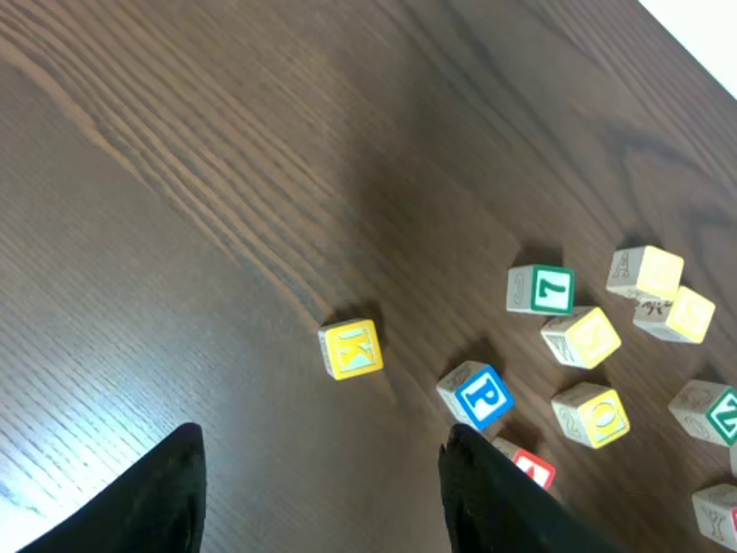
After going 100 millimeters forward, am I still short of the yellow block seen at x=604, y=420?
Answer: Yes
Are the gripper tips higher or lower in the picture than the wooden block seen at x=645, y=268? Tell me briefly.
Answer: In the picture, the gripper tips appear lower than the wooden block seen at x=645, y=268.
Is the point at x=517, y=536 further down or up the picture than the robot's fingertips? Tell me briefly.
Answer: The point at x=517, y=536 is further down in the picture.
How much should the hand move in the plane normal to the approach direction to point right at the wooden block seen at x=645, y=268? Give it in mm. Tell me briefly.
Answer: Shift 216 millimeters to the right and 67 millimeters down.
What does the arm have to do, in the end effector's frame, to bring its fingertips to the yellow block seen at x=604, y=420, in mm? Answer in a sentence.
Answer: Shift 183 millimeters to the right, 150 millimeters down and 174 millimeters forward.
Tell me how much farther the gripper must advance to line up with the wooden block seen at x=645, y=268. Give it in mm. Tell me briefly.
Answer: 227 millimeters from the fingertips.
